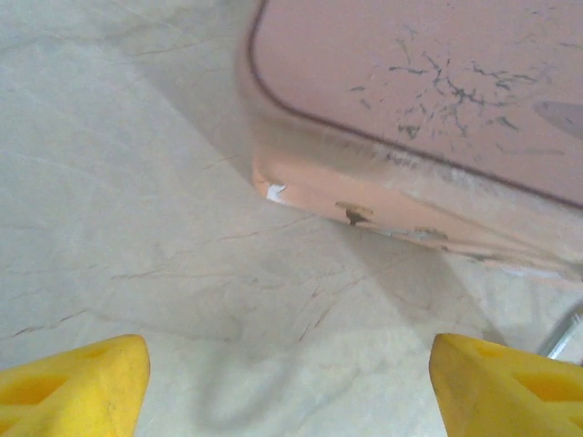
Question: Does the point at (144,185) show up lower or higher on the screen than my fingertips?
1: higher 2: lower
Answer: 1: higher

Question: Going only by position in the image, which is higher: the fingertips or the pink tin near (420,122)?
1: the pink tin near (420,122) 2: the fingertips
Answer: 1: the pink tin near (420,122)

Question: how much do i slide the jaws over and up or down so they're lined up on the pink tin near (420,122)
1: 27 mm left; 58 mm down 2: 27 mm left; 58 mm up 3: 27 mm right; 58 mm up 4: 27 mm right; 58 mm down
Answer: 3: 27 mm right; 58 mm up

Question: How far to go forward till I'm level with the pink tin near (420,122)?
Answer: 6 mm

